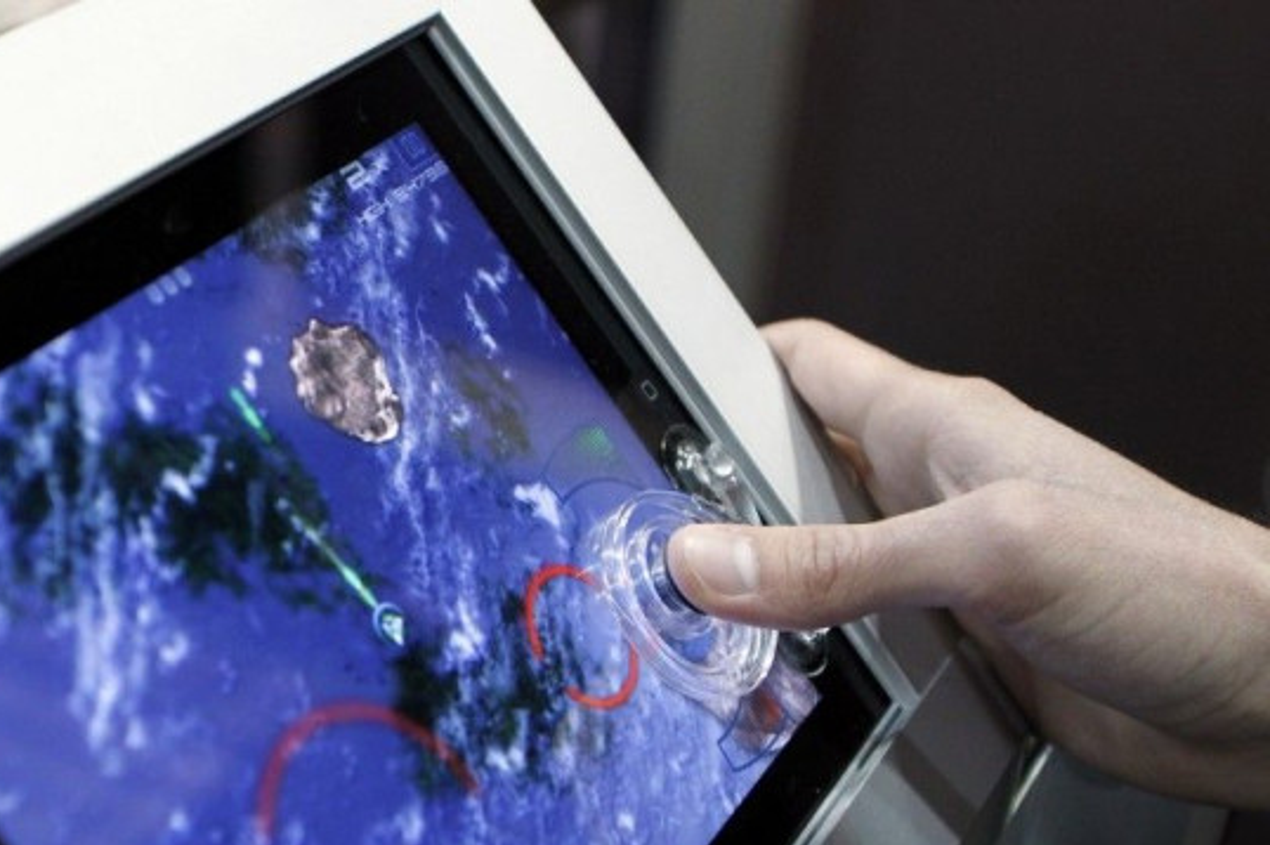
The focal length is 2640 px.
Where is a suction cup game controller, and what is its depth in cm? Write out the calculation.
Position in the image: (666, 610)
Endpoints: (617, 508), (735, 704)
Size in the image = √((735 − 617)² + (704 − 508)²) = 229 px
True size ≈ 4.6 cm
Distance = focal length × true size ÷ size in the image = 2640 × 4.6 ÷ 229 = 53.0 cm
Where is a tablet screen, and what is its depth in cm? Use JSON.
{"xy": [284, 591], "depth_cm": 46.3}
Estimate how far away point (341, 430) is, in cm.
48.4
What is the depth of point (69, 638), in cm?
43.0
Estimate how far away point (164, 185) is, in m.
0.467
